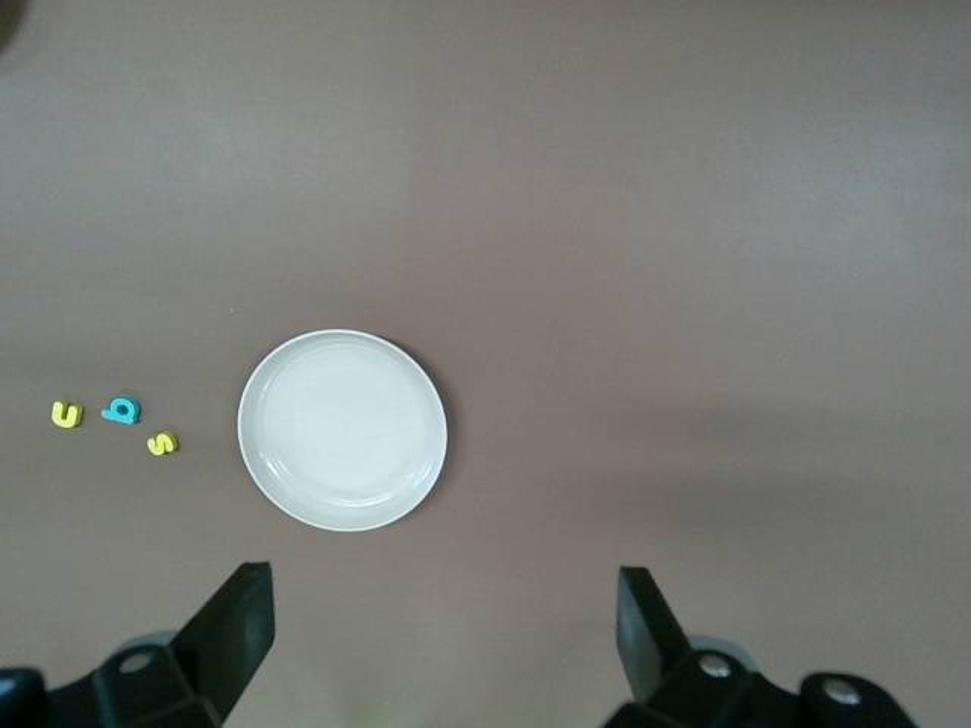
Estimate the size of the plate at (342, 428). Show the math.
Real size ≈ 19.8 cm
Opposite edges: (238, 429), (446, 429)
Apparent size = 446 - 238 = 208 px
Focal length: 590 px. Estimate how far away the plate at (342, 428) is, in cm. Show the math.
Depth = focal length × real size / apparent size = 590 × 19.8 / 208 = 56.2 cm
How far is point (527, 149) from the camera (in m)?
0.526
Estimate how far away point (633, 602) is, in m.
0.129
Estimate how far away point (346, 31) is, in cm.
51.0
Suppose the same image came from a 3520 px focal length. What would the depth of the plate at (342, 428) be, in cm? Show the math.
Depth = focal length × real size / apparent size = 3520 × 19.8 / 208 = 335.1 cm
